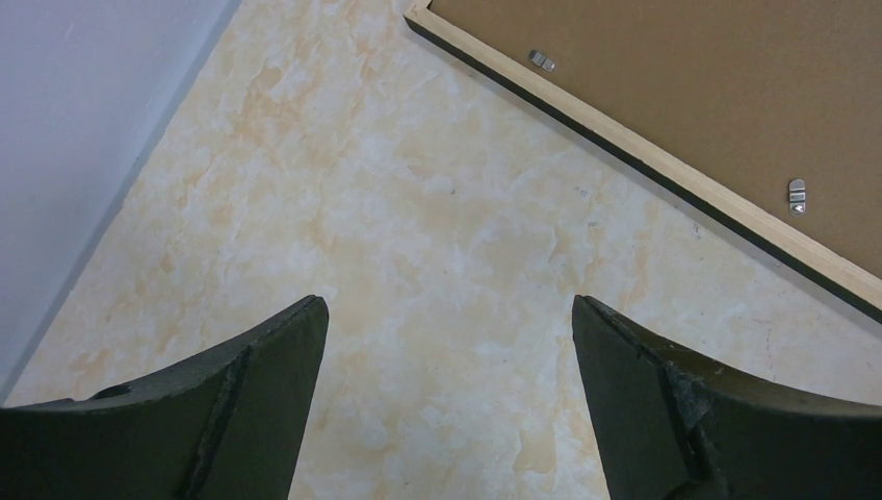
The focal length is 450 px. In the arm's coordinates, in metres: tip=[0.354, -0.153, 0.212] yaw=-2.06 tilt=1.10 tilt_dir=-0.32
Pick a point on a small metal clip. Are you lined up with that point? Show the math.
Small metal clip: pixel (798, 184)
Going straight down, the gripper lands at: (531, 326)
Error right in the picture ≈ 0.174 m
Error up in the picture ≈ 0.087 m
Picture right, in the arm's axes = (cos(yaw), sin(yaw)) = (cos(-2.06), sin(-2.06)) = (-0.470, -0.883)
Picture up, in the arm's axes = (-sin(yaw), cos(yaw)) = (0.883, -0.470)
Move = error right * picture right + error up * picture up = 0.174 * (-0.470, -0.883) + 0.087 * (0.883, -0.470) = (-0.005, -0.195) m
Target = tip + move = (0.354, -0.153) + (-0.005, -0.195) = (0.349, -0.348) m
Length of the move = sqrt((-0.005)^2 + (-0.195)^2) = 0.195 m
Lined up (within 0.02 m)? 0.195 >= 0.02, so no
